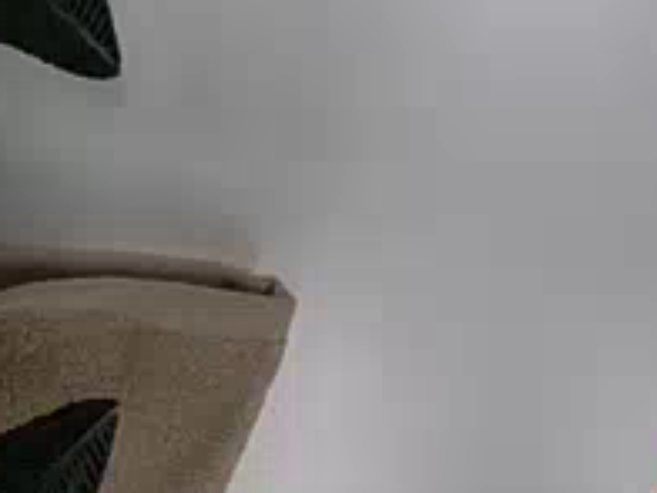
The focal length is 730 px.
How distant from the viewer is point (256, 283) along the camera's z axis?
278 millimetres

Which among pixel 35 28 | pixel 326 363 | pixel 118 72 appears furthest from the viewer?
pixel 326 363

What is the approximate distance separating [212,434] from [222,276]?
0.057m

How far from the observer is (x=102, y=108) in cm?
22.5

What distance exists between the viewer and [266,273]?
279 millimetres

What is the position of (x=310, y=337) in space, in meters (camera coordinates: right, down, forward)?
(-0.007, 0.038, 0.304)

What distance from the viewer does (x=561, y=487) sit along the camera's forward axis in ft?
1.488

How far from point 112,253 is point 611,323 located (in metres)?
0.277

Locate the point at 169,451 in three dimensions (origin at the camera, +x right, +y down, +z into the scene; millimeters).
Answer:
(-57, 74, 271)

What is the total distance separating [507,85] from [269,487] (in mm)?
207

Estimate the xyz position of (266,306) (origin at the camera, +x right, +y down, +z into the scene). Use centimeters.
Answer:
(-2.1, 2.1, 25.9)

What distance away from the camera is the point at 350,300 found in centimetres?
30.5

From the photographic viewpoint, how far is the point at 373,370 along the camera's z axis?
0.330 m

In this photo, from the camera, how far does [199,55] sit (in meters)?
0.229

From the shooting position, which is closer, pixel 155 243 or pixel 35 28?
pixel 35 28

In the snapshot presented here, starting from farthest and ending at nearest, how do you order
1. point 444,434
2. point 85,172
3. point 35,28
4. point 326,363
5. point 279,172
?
point 444,434, point 326,363, point 279,172, point 85,172, point 35,28

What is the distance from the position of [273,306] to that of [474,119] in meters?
0.110

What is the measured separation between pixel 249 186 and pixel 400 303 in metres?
0.096

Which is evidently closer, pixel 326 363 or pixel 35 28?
pixel 35 28

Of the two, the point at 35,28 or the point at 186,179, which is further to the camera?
the point at 186,179

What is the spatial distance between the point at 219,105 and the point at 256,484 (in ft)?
0.587

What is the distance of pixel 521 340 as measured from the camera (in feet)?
1.202

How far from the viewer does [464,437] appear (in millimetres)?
385
